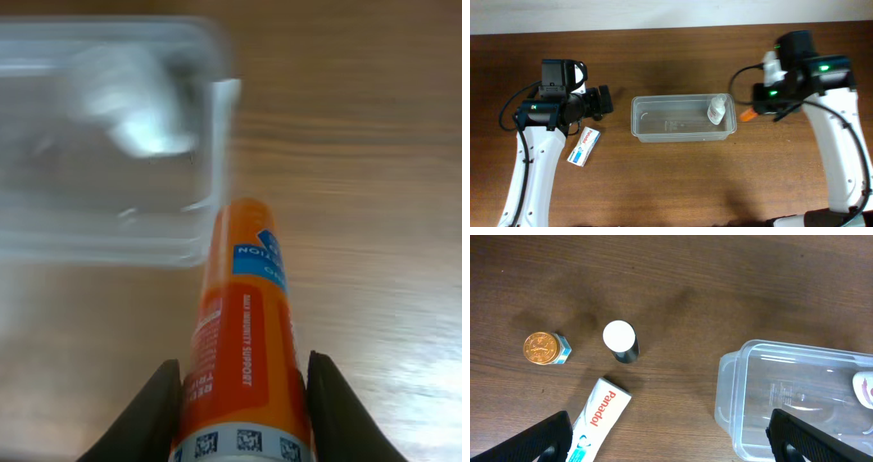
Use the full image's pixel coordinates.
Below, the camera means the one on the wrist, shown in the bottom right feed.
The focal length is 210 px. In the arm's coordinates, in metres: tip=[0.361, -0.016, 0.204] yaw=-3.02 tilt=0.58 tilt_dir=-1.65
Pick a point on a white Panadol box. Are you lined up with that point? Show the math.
White Panadol box: at (599, 418)
Spot straight below the gripper: (653, 386)
Gap right in the picture: about -0.071 m
Gap up in the picture: about -0.038 m
Picture right, in the arm's axes = (cos(yaw), sin(yaw)) = (cos(-3.02), sin(-3.02)) = (-0.993, -0.121)
Picture up, in the arm's axes = (-sin(yaw), cos(yaw)) = (0.121, -0.993)
Move = gap right * picture right + gap up * picture up = -0.071 * (-0.993, -0.121) + (-0.038) * (0.121, -0.993) = (0.066, 0.046) m
Goal = tip + move = (0.361, -0.016) + (0.066, 0.046) = (0.427, 0.030) m
Length of the move = sqrt(0.066^2 + 0.046^2) = 0.080 m
Lined up (within 0.02 m)? 0.080 >= 0.02, so no
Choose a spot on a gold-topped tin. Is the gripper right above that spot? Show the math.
Gold-topped tin: at (544, 348)
Spot straight below the gripper: (653, 386)
Gap right in the picture: about -0.133 m
Gap up in the picture: about 0.049 m
Picture right, in the arm's axes = (cos(yaw), sin(yaw)) = (cos(-3.02), sin(-3.02)) = (-0.993, -0.121)
Picture up, in the arm's axes = (-sin(yaw), cos(yaw)) = (0.121, -0.993)
Move = gap right * picture right + gap up * picture up = -0.133 * (-0.993, -0.121) + 0.049 * (0.121, -0.993) = (0.138, -0.033) m
Goal = tip + move = (0.361, -0.016) + (0.138, -0.033) = (0.499, -0.049) m
Length of the move = sqrt(0.138^2 + (-0.033)^2) = 0.142 m
Lined up (within 0.02 m)? 0.142 >= 0.02, so no
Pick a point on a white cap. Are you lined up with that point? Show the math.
White cap: at (621, 340)
Spot straight below the gripper: (653, 386)
Gap right in the picture: about -0.037 m
Gap up in the picture: about 0.052 m
Picture right, in the arm's axes = (cos(yaw), sin(yaw)) = (cos(-3.02), sin(-3.02)) = (-0.993, -0.121)
Picture up, in the arm's axes = (-sin(yaw), cos(yaw)) = (0.121, -0.993)
Move = gap right * picture right + gap up * picture up = -0.037 * (-0.993, -0.121) + 0.052 * (0.121, -0.993) = (0.043, -0.047) m
Goal = tip + move = (0.361, -0.016) + (0.043, -0.047) = (0.404, -0.063) m
Length of the move = sqrt(0.043^2 + (-0.047)^2) = 0.064 m
Lined up (within 0.02 m)? 0.064 >= 0.02, so no
